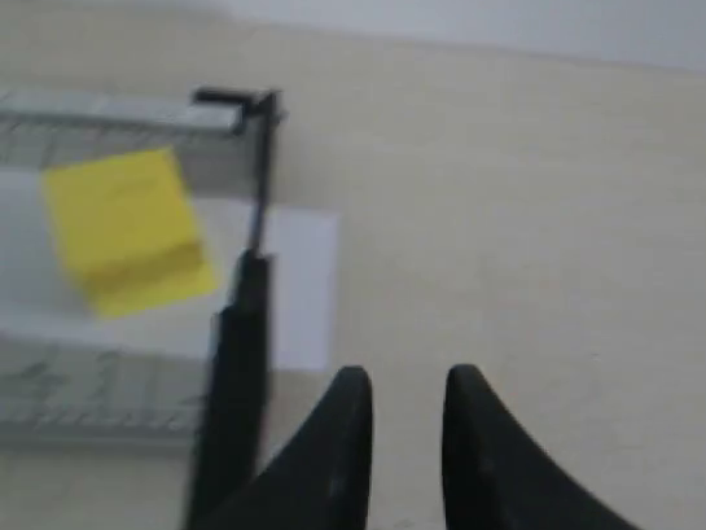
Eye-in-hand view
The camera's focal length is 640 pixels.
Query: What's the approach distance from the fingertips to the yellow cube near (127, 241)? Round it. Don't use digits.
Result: eighteen centimetres
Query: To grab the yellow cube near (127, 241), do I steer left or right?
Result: left
